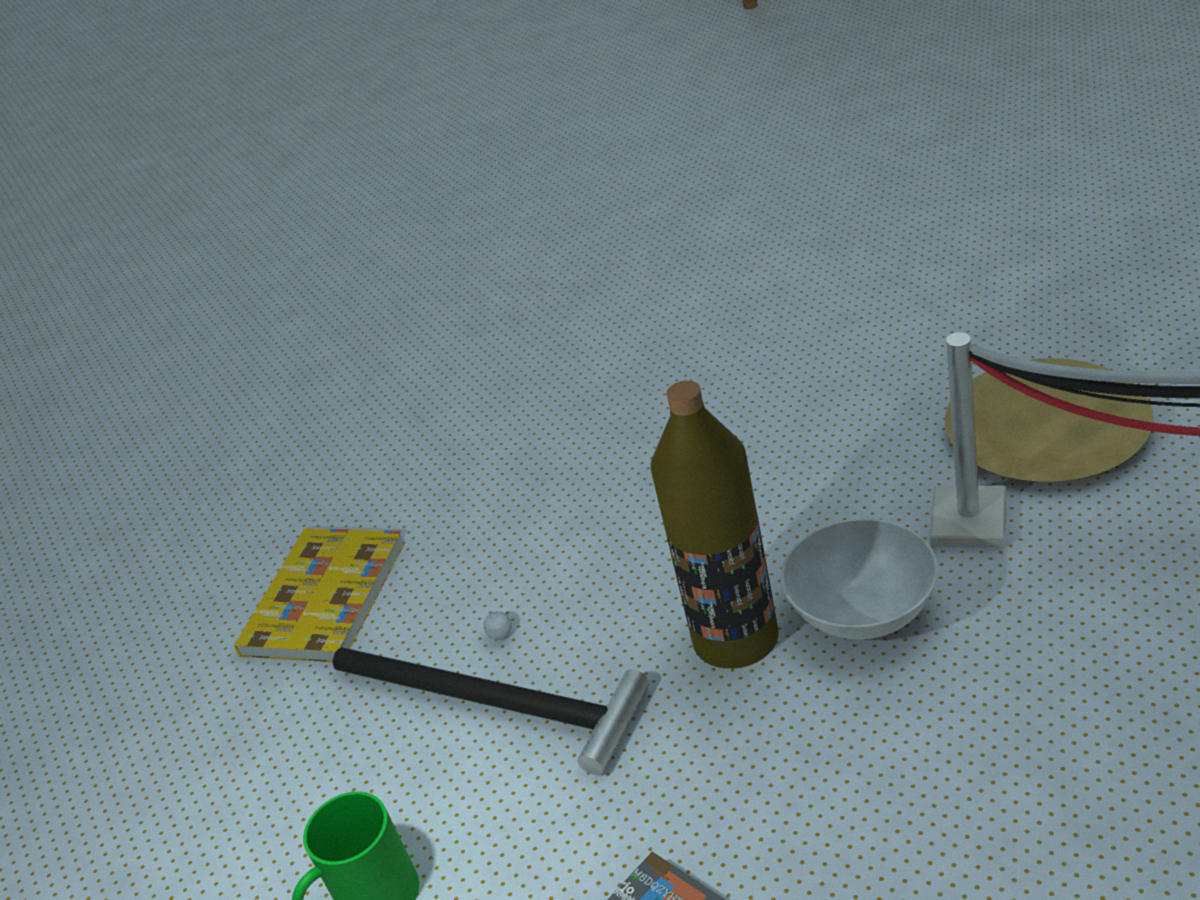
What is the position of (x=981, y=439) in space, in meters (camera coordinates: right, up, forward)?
(0.424, 0.012, 1.543)

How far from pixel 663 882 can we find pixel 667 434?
1.259 ft

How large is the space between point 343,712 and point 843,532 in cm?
54.7

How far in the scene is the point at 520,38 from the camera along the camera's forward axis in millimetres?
2798

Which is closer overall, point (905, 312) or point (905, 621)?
point (905, 621)

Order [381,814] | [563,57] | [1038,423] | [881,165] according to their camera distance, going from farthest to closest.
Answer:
[563,57] → [881,165] → [1038,423] → [381,814]

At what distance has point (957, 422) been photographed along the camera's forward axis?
1.37 m

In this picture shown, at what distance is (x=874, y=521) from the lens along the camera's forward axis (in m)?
1.41

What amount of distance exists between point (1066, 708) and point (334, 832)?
0.66 meters

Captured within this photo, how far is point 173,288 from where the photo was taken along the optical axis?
225.5 centimetres

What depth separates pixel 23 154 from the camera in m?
2.87

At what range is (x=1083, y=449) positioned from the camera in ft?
4.93

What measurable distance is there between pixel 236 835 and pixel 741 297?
0.96m

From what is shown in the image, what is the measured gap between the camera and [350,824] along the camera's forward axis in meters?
1.24

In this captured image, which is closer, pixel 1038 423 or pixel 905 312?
pixel 1038 423

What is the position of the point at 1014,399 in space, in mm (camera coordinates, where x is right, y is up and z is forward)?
(476, 58, 1592)

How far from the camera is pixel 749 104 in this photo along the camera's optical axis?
7.691ft

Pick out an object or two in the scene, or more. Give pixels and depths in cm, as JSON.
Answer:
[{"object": "bottle", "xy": [713, 534], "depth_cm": 125.7}, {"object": "plate", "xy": [1048, 431], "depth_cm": 153.7}]
